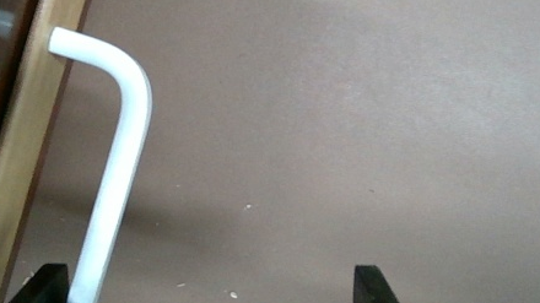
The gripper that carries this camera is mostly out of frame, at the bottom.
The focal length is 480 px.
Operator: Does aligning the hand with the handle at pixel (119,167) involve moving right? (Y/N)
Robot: N.
